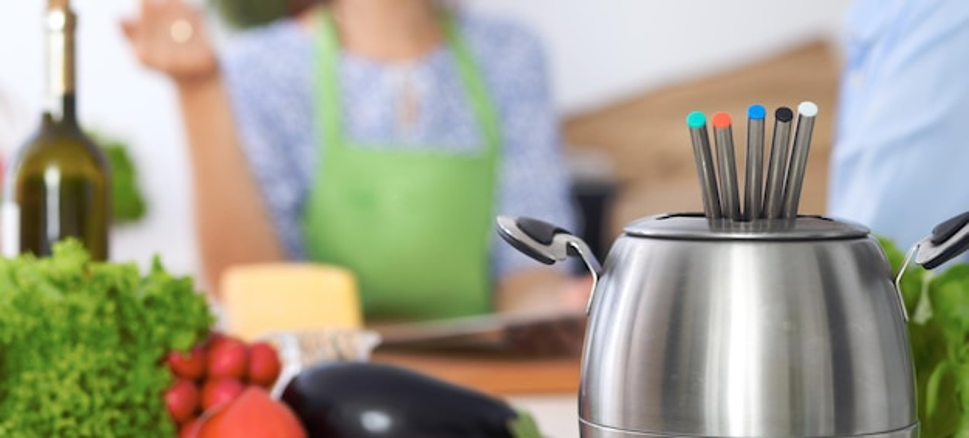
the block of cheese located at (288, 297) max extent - 0.12 m
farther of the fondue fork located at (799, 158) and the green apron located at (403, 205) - the green apron
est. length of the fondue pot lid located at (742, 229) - 0.14 m
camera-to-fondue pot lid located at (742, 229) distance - 1.22 m
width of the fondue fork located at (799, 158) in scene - 0.01 m
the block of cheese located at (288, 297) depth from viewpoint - 1.93 m
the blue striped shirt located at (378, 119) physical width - 0.44 m
